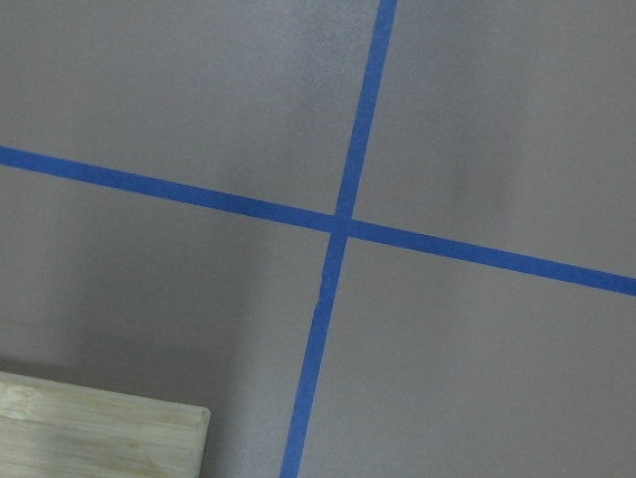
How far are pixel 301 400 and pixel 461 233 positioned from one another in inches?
5.37

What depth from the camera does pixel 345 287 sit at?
0.996 feet

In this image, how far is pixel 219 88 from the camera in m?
0.302

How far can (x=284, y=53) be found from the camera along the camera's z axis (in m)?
0.304

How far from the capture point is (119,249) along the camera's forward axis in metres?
0.296

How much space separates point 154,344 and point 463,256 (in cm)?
18.8

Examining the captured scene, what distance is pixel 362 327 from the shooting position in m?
0.304

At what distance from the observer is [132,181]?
29.8cm

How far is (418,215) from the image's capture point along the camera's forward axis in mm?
307

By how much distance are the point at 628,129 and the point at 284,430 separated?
0.276 meters

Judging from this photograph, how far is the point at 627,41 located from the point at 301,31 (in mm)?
200

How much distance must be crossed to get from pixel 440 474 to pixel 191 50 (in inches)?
11.37

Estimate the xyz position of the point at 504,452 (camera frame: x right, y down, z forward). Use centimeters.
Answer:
(11.2, 12.8, 30.7)

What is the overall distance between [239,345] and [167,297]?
50 mm

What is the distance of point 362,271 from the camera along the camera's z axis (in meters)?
0.304

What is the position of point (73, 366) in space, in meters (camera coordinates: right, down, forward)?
(-0.140, 0.073, 0.293)

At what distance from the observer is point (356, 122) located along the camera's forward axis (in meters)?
0.306

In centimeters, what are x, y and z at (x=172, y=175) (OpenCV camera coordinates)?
(-8.4, -3.7, 29.9)
